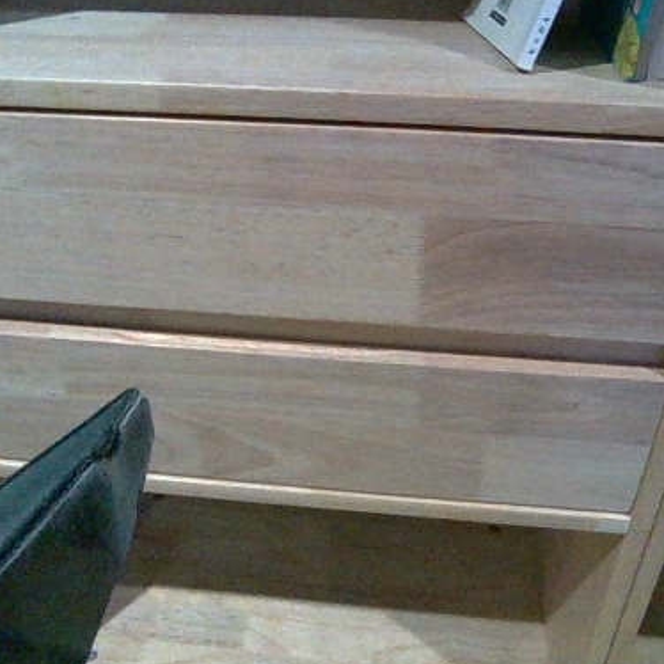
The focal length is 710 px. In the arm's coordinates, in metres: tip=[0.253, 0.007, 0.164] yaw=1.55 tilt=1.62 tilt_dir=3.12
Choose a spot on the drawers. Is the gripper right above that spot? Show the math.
Drawers: pixel (279, 221)
Going straight down, the gripper lands at: (411, 642)
Gap right in the image ≈ -0.058 m
Gap up in the image ≈ 0.306 m
Image right, in the arm's axes = (cos(yaw), sin(yaw)) = (cos(1.55), sin(1.55)) = (0.021, 1.000)
Image up, in the arm's axes = (-sin(yaw), cos(yaw)) = (-1.000, 0.021)
Move = gap right * image right + gap up * image up = -0.058 * (0.021, 1.000) + 0.306 * (-1.000, 0.021) = (-0.307, -0.052) m
Target = tip + move = (0.253, 0.007) + (-0.307, -0.052) = (-0.054, -0.045) m
Length of the move = sqrt((-0.307)^2 + (-0.052)^2) = 0.311 m
Lined up (within 0.02 m)? 0.311 >= 0.02, so no
